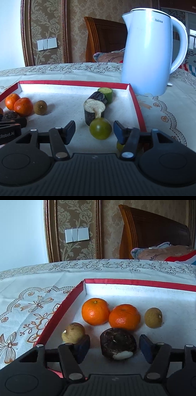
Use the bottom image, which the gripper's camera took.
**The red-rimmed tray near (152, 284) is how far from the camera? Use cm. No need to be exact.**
25cm.

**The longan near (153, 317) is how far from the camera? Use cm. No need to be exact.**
18cm.

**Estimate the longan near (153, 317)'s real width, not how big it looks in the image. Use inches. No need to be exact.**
1in.

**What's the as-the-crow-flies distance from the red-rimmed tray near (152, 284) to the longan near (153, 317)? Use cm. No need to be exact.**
10cm.

